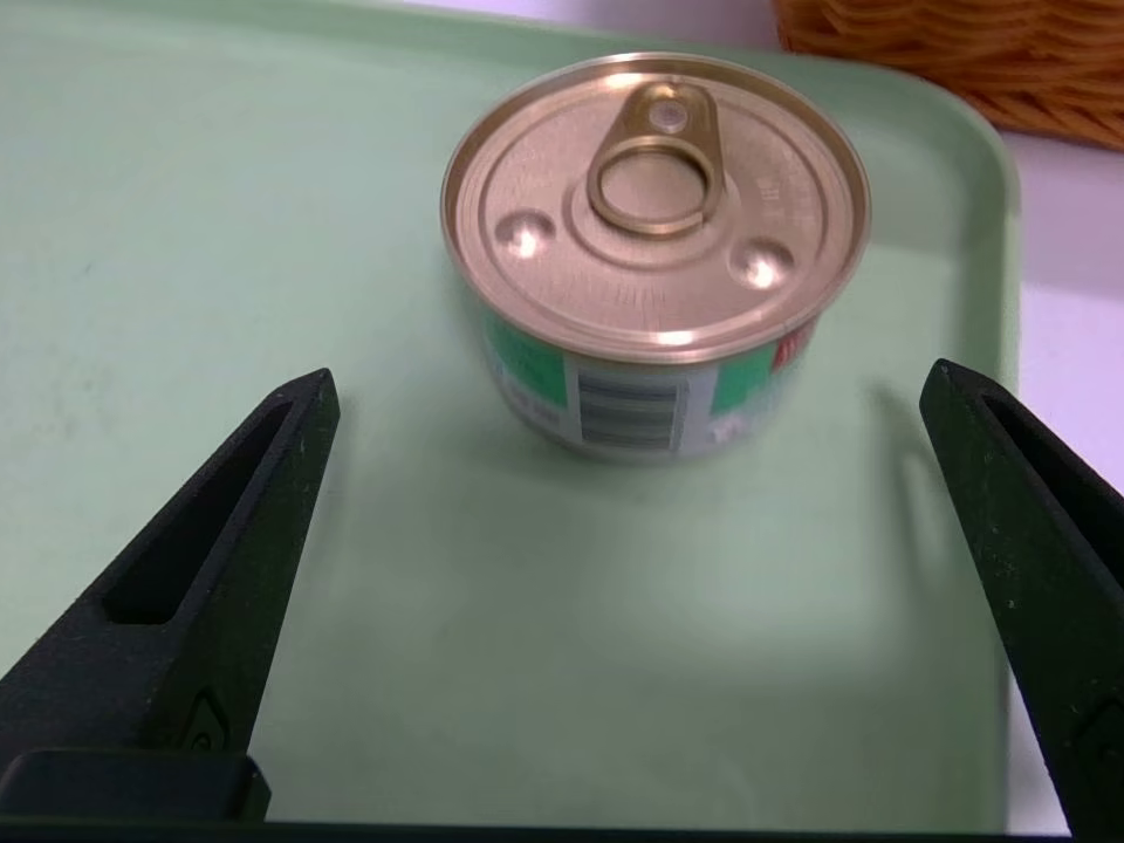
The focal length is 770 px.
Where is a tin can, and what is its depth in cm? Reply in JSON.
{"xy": [655, 214], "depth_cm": 11.9}
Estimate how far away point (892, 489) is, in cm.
14.6
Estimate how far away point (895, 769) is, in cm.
11.9
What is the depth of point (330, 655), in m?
0.131
